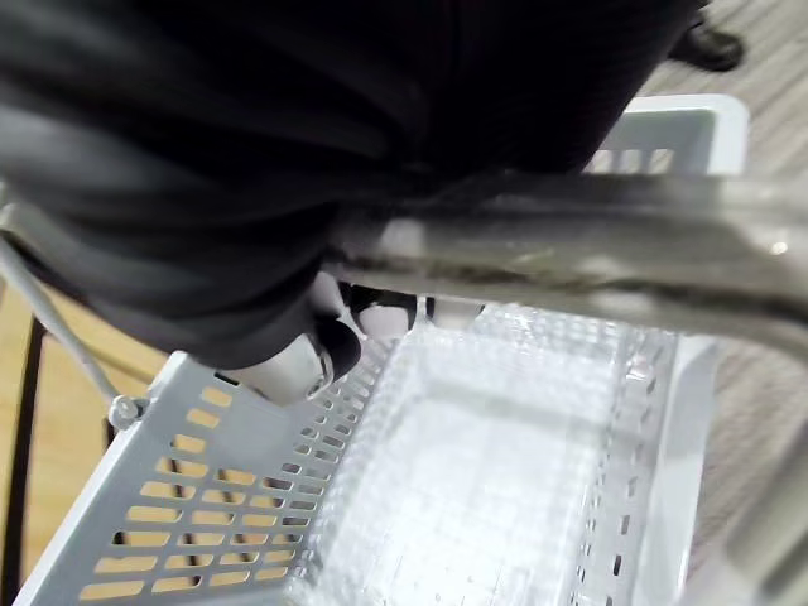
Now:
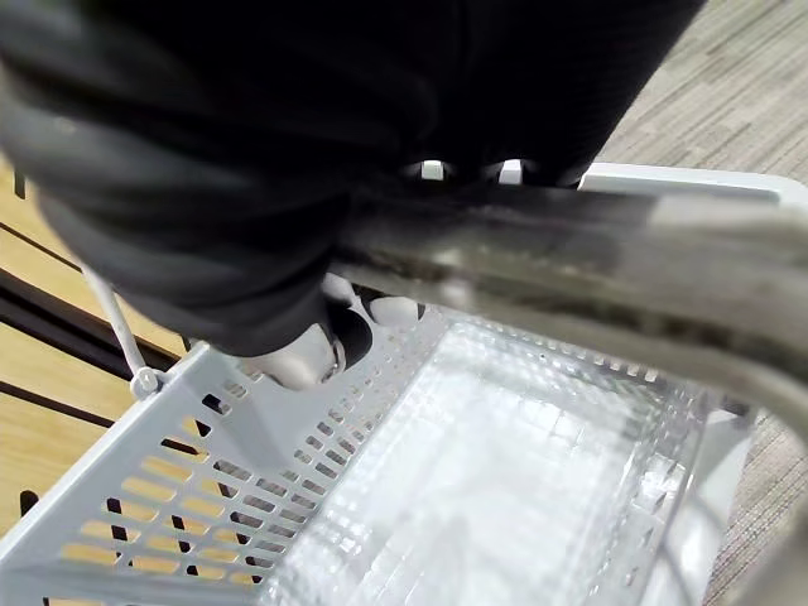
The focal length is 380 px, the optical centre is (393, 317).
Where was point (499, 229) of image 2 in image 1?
on the gripper
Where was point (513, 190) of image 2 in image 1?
on the gripper
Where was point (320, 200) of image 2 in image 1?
on the gripper
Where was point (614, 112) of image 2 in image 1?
on the gripper
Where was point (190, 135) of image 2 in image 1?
on the gripper
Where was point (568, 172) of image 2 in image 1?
on the gripper
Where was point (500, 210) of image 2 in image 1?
on the gripper
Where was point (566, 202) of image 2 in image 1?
on the gripper
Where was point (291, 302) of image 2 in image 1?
on the gripper
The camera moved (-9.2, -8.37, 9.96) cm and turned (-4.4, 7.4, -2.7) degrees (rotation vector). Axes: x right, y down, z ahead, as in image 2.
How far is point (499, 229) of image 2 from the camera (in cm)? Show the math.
Same point in image 1: it moves with the camera, so can't triangulate
Depth by eye ~ 6.2 cm
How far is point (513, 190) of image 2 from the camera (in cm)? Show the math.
Same point in image 1: it moves with the camera, so can't triangulate
Depth by eye ~ 6.6 cm
